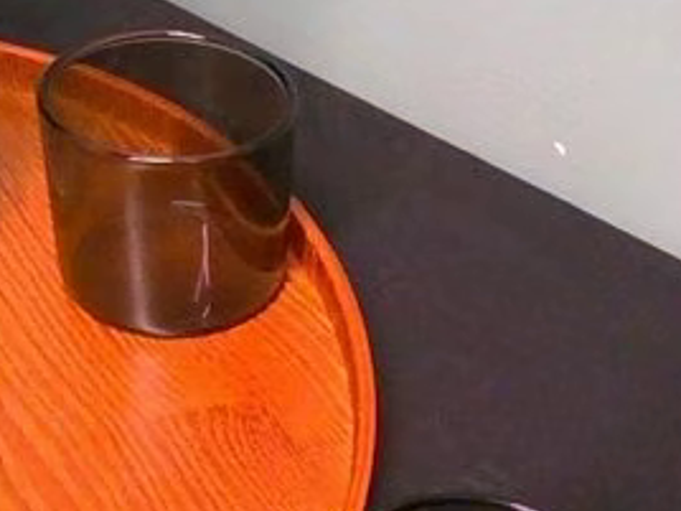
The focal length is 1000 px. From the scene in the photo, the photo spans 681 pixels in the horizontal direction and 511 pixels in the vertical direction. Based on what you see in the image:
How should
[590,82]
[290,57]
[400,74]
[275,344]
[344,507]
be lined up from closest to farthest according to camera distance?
[344,507] < [275,344] < [590,82] < [400,74] < [290,57]

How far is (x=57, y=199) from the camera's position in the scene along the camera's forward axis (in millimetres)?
272

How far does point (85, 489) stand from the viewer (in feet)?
0.775

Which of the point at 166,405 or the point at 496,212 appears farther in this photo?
the point at 496,212

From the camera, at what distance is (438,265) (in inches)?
12.69

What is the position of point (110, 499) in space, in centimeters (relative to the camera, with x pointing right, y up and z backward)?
(-5.3, -5.7, -23.4)

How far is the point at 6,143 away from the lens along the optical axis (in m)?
0.352

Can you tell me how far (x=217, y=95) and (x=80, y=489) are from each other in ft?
0.391

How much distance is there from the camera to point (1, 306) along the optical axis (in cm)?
28.6

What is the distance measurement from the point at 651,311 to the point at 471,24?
125 millimetres

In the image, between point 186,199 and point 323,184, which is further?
point 323,184

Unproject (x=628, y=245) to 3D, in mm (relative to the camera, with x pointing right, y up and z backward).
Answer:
(100, 4, -341)

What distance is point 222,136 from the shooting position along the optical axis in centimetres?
30.2

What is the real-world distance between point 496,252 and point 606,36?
0.080 m

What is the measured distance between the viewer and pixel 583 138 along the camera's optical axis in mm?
354

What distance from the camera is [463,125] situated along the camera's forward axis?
0.387 m

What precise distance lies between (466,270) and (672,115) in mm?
86

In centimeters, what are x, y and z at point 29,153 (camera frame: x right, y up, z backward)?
(-10.2, 3.3, -34.7)

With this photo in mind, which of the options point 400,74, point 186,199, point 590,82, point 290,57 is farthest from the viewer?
point 290,57

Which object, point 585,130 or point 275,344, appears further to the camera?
point 585,130

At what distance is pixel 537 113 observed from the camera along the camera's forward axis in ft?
1.188

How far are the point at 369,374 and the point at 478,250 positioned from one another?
0.092 meters

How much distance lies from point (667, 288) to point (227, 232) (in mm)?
149
